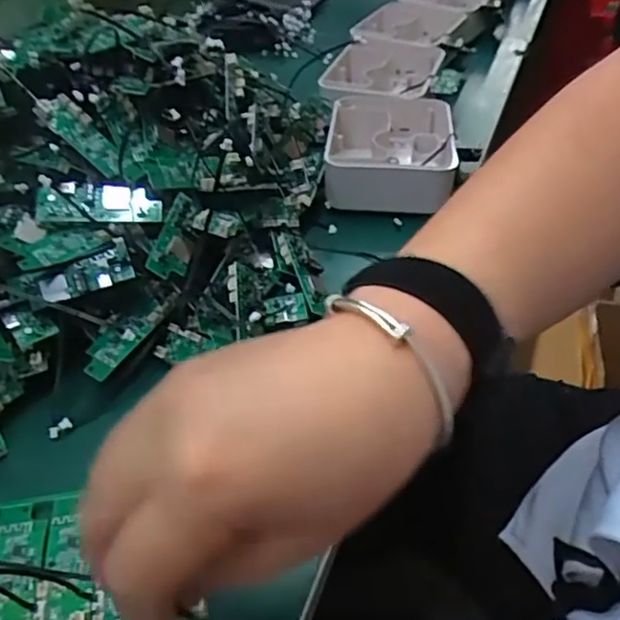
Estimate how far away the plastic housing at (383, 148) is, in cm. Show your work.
Endpoints: (324, 154), (458, 154)
Physical span ≈ 11.2 cm
Span in the image = 458 − 324 = 134 px
Focal length ≈ 640 px
Depth = focal length × physical span ÷ span in the image = 640 × 11.2 ÷ 134 = 53.5 cm
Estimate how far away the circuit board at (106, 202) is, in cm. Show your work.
Endpoints: (36, 203), (162, 202)
Physical span ≈ 7.5 cm
Span in the image = √((162 − 36)² + (203 − 202)²) = 126 px
Depth = focal length × physical span ÷ span in the image = 640 × 7.5 ÷ 126 = 38.1 cm
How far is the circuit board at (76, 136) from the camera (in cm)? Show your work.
Endpoints: (35, 102), (119, 171)
Physical span ≈ 6.8 cm
Span in the image = √((119 − 35)² + (171 − 102)²) = 109 px
Depth = focal length × physical span ÷ span in the image = 640 × 6.8 ÷ 109 = 39.9 cm
